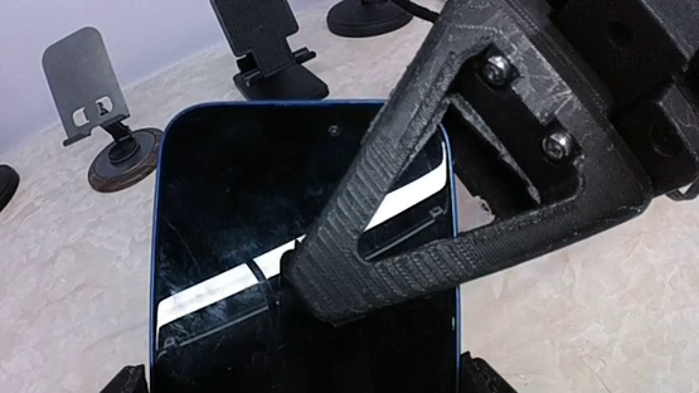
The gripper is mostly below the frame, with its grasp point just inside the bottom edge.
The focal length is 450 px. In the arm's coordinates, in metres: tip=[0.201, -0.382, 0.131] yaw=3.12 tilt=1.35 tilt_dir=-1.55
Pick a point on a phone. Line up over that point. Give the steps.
Phone: pixel (261, 386)
Where the gripper would land: (302, 389)
Error right in the image ≈ -0.008 m
Error up in the image ≈ -0.001 m
Image right, in the arm's axes = (cos(yaw), sin(yaw)) = (cos(3.12), sin(3.12)) = (-1.000, 0.022)
Image up, in the arm's axes = (-sin(yaw), cos(yaw)) = (-0.022, -1.000)
Move = error right × image right + error up × image up = -0.008 × (-1.000, 0.022) + (-0.001) × (-0.022, -1.000) = (0.008, 0.001) m
Target = tip + move = (0.201, -0.382) + (0.008, 0.001) = (0.209, -0.381) m
Length of the move = √(0.008² + 0.001²) = 0.008 m
Already lined up (within 0.02 m)? 0.008 < 0.02, so yes
